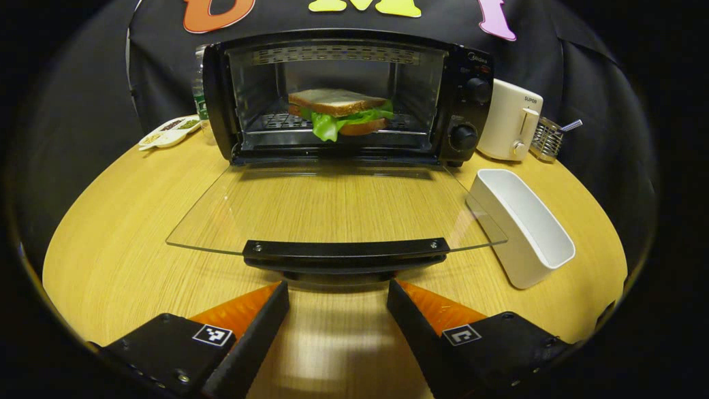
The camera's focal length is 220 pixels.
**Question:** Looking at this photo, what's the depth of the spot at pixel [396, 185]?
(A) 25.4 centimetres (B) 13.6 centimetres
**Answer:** (A) 25.4 centimetres

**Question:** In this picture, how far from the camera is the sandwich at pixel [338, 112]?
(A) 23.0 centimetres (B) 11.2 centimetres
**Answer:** (A) 23.0 centimetres

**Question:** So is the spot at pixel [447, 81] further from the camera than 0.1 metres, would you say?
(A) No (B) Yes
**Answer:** (B) Yes

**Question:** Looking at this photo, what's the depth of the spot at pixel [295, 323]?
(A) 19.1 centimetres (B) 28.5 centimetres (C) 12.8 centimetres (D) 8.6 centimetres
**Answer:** (C) 12.8 centimetres

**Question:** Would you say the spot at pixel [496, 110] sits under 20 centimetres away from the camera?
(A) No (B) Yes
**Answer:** (A) No

